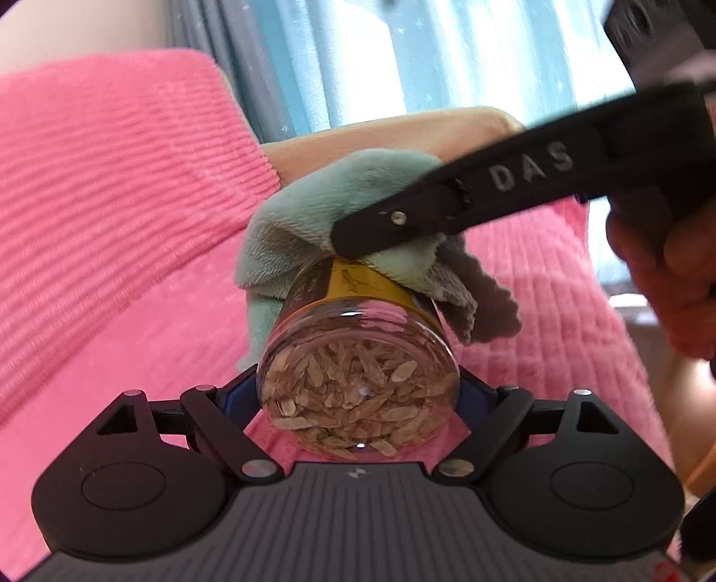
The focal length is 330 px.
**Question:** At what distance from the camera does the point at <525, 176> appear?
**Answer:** 7.7 cm

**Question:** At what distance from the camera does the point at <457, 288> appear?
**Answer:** 13.6 cm

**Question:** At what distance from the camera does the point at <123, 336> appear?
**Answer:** 31.4 cm

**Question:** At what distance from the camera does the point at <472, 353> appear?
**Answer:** 20.9 cm

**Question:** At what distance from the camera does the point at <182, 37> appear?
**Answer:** 65.0 cm

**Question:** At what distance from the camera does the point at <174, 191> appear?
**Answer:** 47.3 cm

